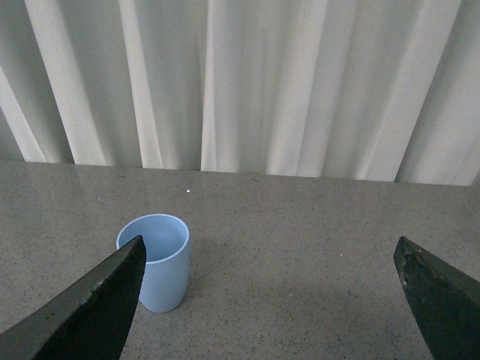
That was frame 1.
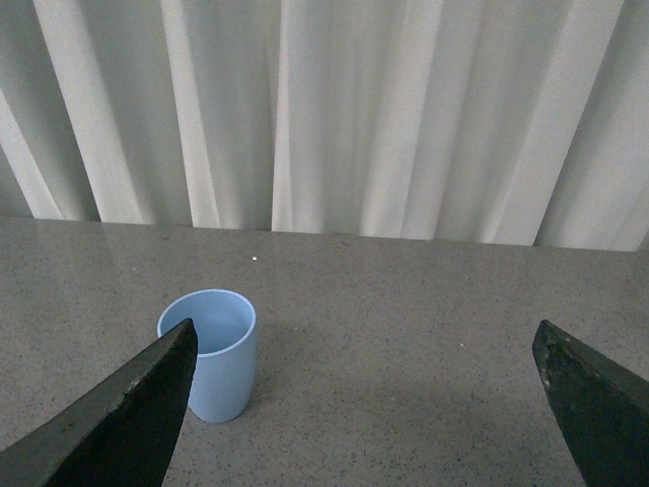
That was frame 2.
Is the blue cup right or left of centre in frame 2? Left.
